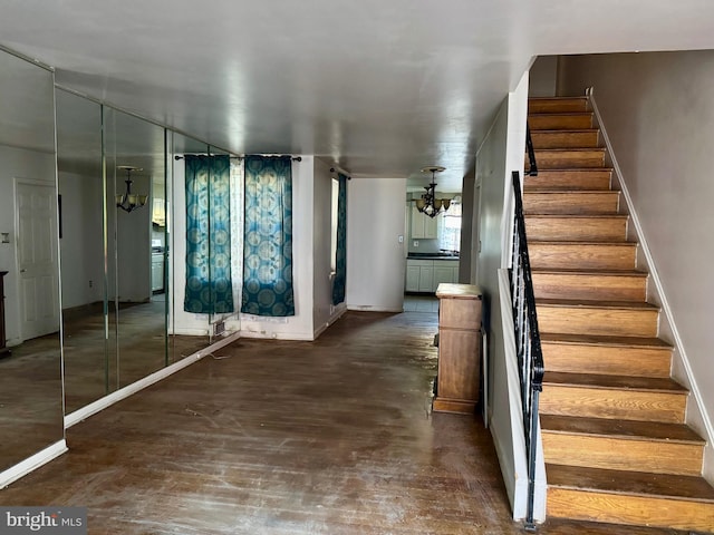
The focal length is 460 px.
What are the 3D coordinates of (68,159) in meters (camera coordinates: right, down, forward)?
(-2.21, -0.83, 3.55)

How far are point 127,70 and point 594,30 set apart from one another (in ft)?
8.33

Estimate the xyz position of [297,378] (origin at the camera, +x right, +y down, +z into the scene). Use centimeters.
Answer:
(-57, 106, 442)

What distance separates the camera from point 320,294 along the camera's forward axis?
20.9ft

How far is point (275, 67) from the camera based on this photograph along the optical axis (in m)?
2.66

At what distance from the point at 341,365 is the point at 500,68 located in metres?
3.26

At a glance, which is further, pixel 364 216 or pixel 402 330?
pixel 364 216

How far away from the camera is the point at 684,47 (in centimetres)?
226

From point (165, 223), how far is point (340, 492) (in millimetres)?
3250

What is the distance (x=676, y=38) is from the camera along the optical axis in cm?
215

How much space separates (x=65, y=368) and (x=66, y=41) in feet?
8.52

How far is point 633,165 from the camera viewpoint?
11.7 ft

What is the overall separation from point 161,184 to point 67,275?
1.32 meters

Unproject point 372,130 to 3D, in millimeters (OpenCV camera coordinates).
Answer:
(140, -1270, 4305)

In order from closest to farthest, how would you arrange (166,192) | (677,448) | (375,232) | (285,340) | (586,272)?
1. (677,448)
2. (586,272)
3. (166,192)
4. (285,340)
5. (375,232)

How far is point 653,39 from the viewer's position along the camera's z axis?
217cm

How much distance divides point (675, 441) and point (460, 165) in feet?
15.2

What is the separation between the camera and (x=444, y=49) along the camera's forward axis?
2.35 metres

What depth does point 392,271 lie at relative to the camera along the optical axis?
26.3 ft

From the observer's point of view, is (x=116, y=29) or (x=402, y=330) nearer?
(x=116, y=29)

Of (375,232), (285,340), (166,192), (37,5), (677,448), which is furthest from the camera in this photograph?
(375,232)

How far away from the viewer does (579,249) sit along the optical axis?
139 inches

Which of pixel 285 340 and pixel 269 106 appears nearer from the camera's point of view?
pixel 269 106
